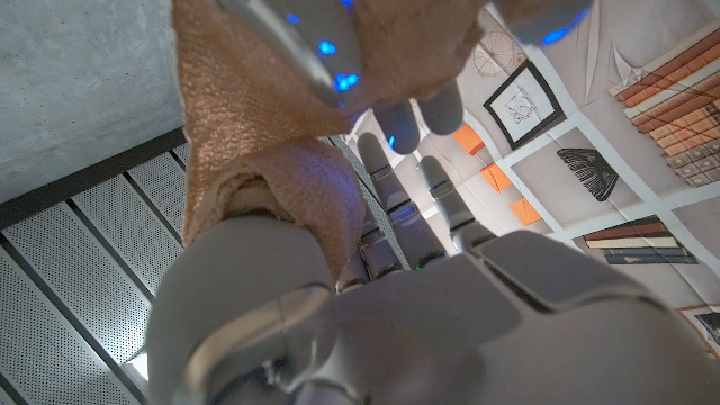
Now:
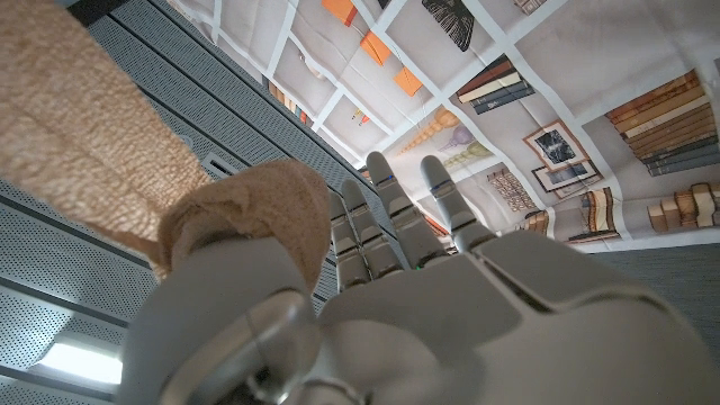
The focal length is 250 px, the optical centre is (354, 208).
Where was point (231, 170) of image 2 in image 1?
hidden
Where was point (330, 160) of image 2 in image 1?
hidden
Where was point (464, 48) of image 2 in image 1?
[600, 199]
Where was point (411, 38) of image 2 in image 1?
[537, 177]
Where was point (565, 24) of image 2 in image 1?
out of view
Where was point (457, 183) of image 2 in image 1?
hidden
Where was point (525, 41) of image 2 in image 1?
[688, 209]
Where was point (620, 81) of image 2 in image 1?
out of view
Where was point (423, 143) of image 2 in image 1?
hidden
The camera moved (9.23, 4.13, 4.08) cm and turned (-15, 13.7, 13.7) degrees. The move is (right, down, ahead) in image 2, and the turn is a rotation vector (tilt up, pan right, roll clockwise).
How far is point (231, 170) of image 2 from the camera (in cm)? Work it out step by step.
Same point in image 1: hidden, so can't triangulate
Depth by eye ≈ 129.0 cm
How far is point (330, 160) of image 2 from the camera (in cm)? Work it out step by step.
Same point in image 1: hidden, so can't triangulate
Depth by eye ≈ 163.0 cm
